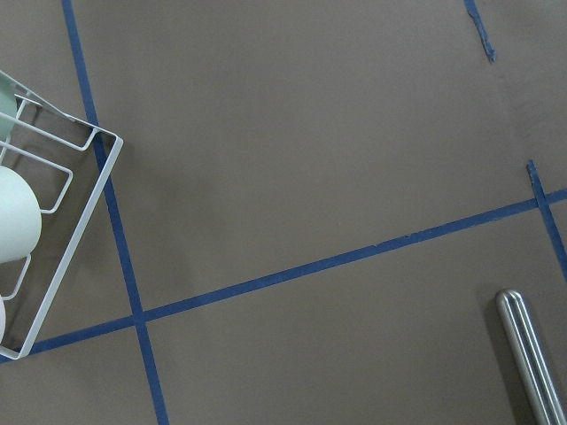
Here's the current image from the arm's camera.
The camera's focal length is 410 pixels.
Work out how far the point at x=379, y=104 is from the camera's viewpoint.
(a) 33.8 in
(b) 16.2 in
b
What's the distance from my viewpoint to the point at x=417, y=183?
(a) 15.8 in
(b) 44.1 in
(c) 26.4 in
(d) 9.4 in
a
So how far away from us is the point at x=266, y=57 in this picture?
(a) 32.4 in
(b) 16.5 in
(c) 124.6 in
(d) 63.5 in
b
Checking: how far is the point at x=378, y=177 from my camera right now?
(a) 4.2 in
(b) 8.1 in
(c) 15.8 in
c
